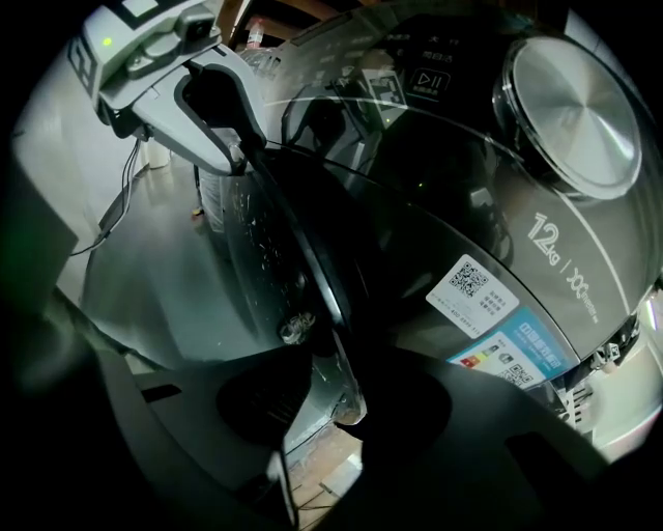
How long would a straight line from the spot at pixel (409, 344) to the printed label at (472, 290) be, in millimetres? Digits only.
57

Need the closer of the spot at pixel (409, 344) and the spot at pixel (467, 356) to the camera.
spot at pixel (467, 356)

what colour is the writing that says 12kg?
white

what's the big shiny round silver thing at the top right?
a control knob

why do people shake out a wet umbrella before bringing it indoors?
to get rid of the water so it doesn't drip all over the floor.

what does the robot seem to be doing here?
it looks like it's working at the door of a washing machine, maybe opening or closing it.

